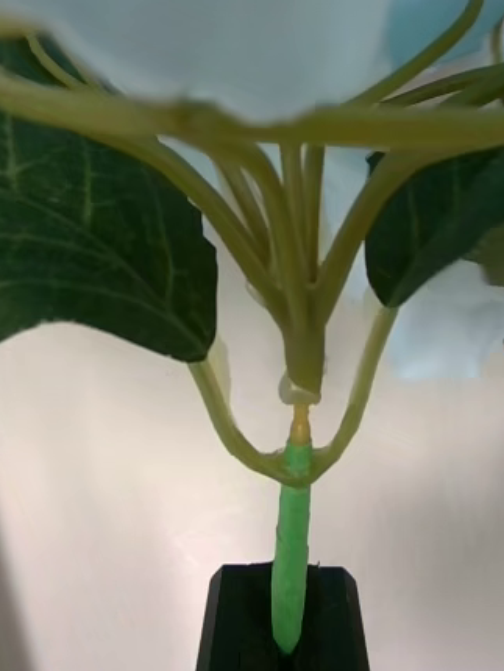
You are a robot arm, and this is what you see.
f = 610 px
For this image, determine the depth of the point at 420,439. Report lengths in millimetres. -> Roughly 171mm.
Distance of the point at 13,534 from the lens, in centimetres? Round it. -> It's about 18cm away.
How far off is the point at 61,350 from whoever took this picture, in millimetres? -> Somewhere near 174mm.
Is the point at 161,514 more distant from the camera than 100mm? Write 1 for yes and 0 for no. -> 1
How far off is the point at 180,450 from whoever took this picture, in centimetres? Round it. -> The depth is 18cm.
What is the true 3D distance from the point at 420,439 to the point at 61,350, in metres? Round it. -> I'd say 0.10m.
